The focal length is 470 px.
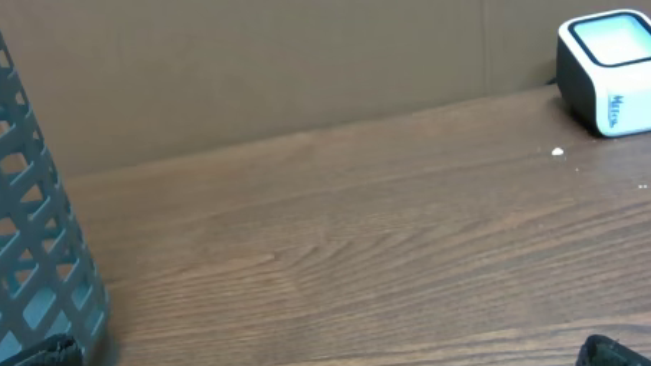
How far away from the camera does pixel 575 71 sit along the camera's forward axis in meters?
0.476

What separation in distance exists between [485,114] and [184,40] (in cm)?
37.9

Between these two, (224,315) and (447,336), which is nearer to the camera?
(447,336)

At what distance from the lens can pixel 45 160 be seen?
0.268m

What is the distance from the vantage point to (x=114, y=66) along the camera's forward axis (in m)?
0.601

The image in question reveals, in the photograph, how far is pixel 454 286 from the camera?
0.331 meters

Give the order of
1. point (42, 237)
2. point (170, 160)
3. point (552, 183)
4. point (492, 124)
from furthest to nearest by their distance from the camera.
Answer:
point (170, 160), point (492, 124), point (552, 183), point (42, 237)

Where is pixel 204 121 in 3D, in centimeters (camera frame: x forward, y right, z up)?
(63.4, -16.3, 8.3)

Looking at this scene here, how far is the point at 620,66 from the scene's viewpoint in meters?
0.444

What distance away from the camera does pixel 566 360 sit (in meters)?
0.082

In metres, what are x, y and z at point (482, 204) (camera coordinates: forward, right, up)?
(0.409, 0.137, -0.019)

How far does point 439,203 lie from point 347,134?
0.202 metres

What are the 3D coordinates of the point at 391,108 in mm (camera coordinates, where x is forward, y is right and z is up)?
(619, 87, 98)

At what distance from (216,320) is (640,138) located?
1.388 ft

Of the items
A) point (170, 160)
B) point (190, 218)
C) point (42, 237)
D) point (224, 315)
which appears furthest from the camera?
point (170, 160)

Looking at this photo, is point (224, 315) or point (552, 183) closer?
point (224, 315)

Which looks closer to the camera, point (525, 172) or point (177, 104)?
point (525, 172)

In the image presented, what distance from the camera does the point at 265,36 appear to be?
580mm

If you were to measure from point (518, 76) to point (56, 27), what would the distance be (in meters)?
0.582

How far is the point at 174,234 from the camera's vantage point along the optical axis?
0.472m

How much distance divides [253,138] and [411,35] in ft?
0.807

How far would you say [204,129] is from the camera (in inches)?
25.16

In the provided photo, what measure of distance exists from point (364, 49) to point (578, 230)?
339 millimetres
